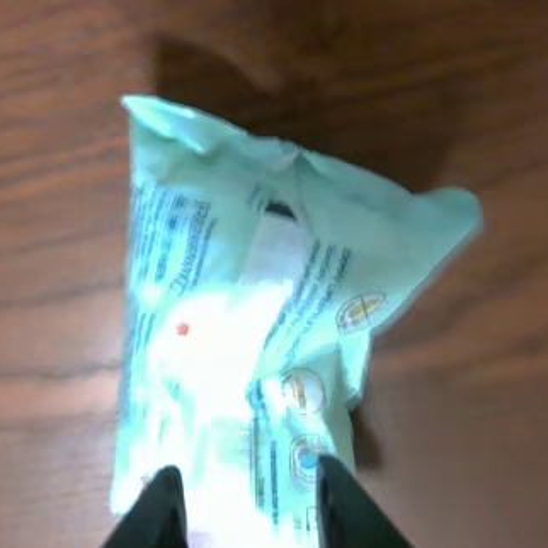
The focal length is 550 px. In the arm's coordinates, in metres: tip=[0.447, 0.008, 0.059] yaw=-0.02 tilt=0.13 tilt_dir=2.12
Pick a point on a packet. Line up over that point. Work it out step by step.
Packet: pixel (290, 249)
Going straight down, the gripper lands at: (242, 424)
Error right in the image ≈ 0.009 m
Error up in the image ≈ 0.039 m
Image right, in the arm's axes = (cos(yaw), sin(yaw)) = (cos(-0.02), sin(-0.02)) = (1.000, -0.020)
Image up, in the arm's axes = (-sin(yaw), cos(yaw)) = (0.020, 1.000)
Move = error right × image right + error up × image up = 0.009 × (1.000, -0.020) + 0.039 × (0.020, 1.000) = (0.010, 0.039) m
Target = tip + move = (0.447, 0.008) + (0.010, 0.039) = (0.457, 0.047) m
Length of the move = √(0.010² + 0.039²) = 0.040 m
Lined up before the move (within 0.02 m)? 0.040 ≥ 0.02, so no
